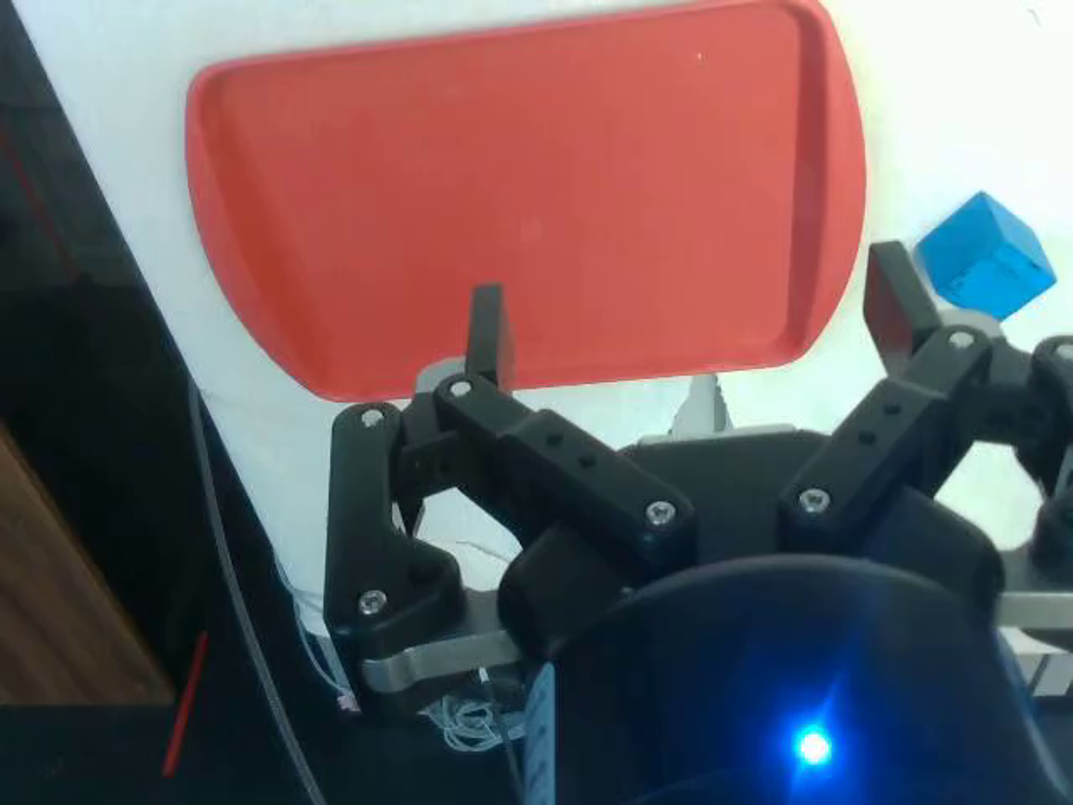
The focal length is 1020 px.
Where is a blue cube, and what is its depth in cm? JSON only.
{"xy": [991, 255], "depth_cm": 58.5}
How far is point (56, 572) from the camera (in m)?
1.012
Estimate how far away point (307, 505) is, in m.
0.848
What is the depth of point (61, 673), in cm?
113.1
